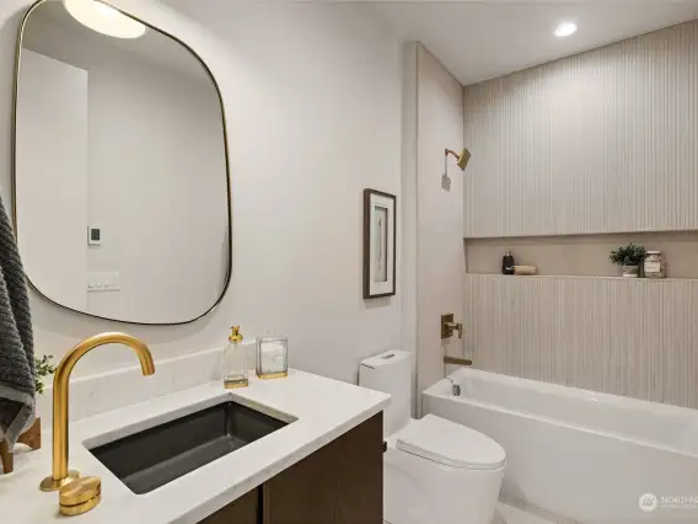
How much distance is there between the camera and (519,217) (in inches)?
115

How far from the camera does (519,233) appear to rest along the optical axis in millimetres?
2931

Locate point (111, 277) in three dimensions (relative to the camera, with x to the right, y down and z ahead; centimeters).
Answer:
(-69, 4, 110)

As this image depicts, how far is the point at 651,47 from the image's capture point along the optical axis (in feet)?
8.05

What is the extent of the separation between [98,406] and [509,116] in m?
3.10

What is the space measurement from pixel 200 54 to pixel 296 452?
1.29 m

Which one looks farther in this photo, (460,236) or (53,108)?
(460,236)

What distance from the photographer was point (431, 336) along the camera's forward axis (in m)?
2.66

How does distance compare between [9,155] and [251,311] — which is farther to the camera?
[251,311]

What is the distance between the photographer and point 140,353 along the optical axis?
75 centimetres

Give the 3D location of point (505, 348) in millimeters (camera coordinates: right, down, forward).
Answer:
(1178, 655, 2951)

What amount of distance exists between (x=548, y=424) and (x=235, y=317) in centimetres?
180

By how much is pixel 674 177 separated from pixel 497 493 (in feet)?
6.96

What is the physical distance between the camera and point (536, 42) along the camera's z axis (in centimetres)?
252

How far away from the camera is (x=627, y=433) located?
2.31m

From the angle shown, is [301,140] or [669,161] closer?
[301,140]

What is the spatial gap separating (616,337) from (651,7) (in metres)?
1.94

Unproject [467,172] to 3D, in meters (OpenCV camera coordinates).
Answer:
(0.96, -0.72, 3.16)

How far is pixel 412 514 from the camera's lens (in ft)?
6.12

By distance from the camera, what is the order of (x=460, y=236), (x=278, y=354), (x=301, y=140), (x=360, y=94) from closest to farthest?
1. (x=278, y=354)
2. (x=301, y=140)
3. (x=360, y=94)
4. (x=460, y=236)

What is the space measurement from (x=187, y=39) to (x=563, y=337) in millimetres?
2796

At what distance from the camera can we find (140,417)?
1.02 meters

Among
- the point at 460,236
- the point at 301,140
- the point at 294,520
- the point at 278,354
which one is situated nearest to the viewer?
the point at 294,520
